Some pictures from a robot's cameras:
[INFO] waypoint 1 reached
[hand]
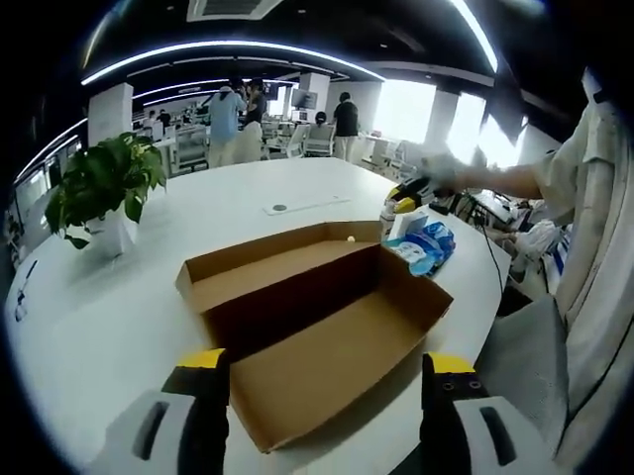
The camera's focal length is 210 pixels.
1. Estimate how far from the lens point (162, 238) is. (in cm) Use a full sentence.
In camera coordinates, point (162, 238) has a depth of 39.9cm.
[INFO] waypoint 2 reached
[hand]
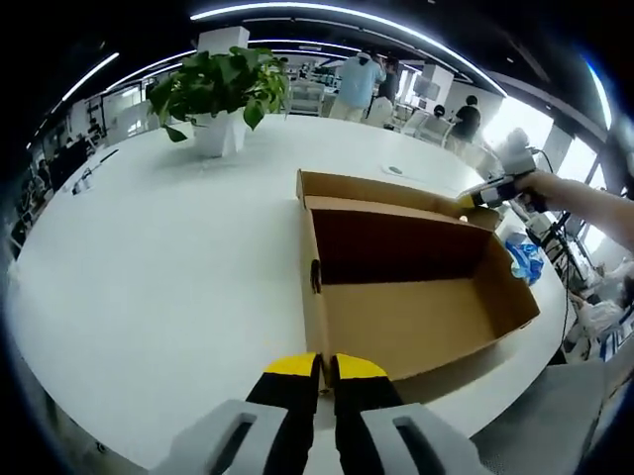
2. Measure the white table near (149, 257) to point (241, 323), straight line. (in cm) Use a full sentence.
Going straight from the white table near (149, 257) to point (241, 323) covers 18.1cm.
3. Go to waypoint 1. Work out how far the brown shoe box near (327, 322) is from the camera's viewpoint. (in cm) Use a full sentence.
The brown shoe box near (327, 322) sits 30.6cm from the camera.
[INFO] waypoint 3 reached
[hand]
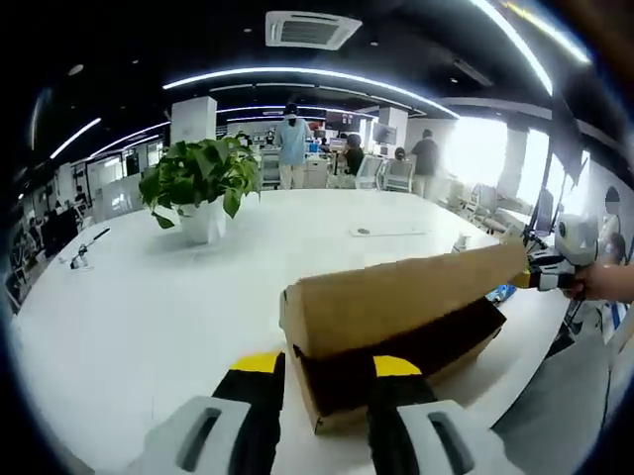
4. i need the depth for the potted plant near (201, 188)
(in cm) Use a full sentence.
The camera is separated from the potted plant near (201, 188) by 40.7cm.
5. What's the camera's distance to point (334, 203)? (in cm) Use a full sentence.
Point (334, 203) is at a depth of 88.8cm.
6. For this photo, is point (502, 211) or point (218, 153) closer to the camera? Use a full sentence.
Between point (502, 211) and point (218, 153), the one closer to the camera is point (218, 153).
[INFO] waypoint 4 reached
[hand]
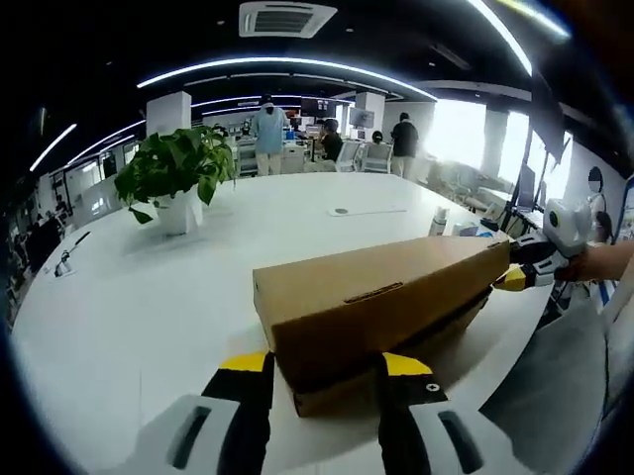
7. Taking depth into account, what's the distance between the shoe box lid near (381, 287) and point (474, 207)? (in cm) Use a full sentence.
The actual distance between the shoe box lid near (381, 287) and point (474, 207) is close to 304.1cm.
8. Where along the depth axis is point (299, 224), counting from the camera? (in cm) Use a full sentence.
The estimated depth of point (299, 224) from the camera is 54.9cm.
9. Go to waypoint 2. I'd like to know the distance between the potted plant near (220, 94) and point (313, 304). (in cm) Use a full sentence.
The Euclidean distance from the potted plant near (220, 94) to point (313, 304) measures 43.5cm.
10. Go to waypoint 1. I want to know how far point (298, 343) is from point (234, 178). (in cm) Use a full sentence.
The Euclidean distance from point (298, 343) to point (234, 178) measures 73.2cm.
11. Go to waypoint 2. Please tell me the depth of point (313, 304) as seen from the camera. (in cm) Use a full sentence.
Point (313, 304) sits 14.3cm from the camera.
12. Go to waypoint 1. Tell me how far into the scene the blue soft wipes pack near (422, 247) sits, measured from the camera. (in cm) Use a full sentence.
Relative to the camera, the blue soft wipes pack near (422, 247) sits at a depth of 44.6cm.
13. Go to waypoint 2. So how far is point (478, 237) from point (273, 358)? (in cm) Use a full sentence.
The vector from point (478, 237) to point (273, 358) has a length of 30.2cm.
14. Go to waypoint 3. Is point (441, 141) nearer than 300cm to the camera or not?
No.
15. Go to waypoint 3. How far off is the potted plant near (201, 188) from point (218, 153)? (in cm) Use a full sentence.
Measured in 3D, the distance from point (218, 153) to the potted plant near (201, 188) is 9.1cm.
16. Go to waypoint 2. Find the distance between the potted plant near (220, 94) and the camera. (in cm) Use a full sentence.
The camera depth at the potted plant near (220, 94) is 28.0cm.
